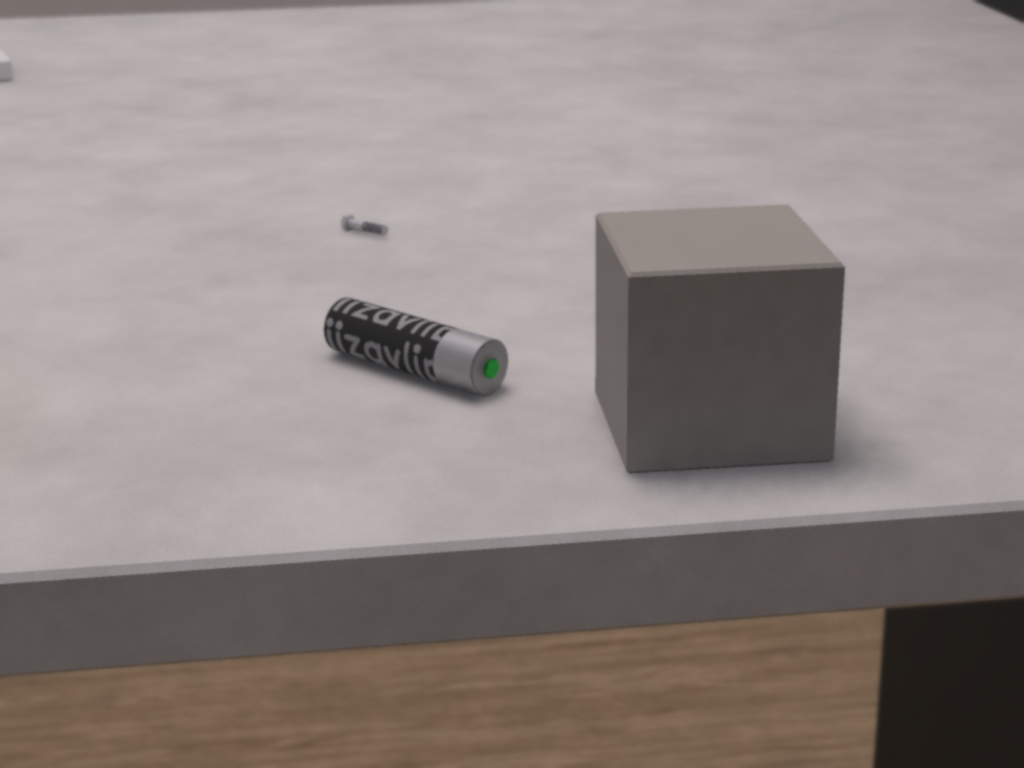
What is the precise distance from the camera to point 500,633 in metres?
0.459

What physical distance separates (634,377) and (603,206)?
0.888 ft

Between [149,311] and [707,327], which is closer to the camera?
[707,327]

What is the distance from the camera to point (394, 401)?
0.537 meters

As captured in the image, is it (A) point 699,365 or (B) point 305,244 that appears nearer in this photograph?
(A) point 699,365

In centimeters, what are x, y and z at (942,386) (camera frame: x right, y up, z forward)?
(13.5, -0.1, 54.2)

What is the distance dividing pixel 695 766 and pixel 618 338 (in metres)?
1.579

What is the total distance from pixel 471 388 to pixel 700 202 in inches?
9.34

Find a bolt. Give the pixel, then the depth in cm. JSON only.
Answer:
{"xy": [362, 225], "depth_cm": 70.0}

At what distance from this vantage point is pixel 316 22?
1149mm

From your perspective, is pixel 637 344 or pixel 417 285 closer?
pixel 637 344

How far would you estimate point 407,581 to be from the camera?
44.9 cm

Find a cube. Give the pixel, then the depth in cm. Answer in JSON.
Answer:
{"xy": [717, 337], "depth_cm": 47.2}

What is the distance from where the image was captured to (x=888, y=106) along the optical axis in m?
0.898

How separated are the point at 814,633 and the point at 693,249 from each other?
1849 mm

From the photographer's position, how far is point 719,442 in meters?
0.484

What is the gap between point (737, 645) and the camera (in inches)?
88.05

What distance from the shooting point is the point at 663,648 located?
2.232 metres

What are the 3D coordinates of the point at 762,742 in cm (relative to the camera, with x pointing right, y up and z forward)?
(29.4, -42.0, 203.1)
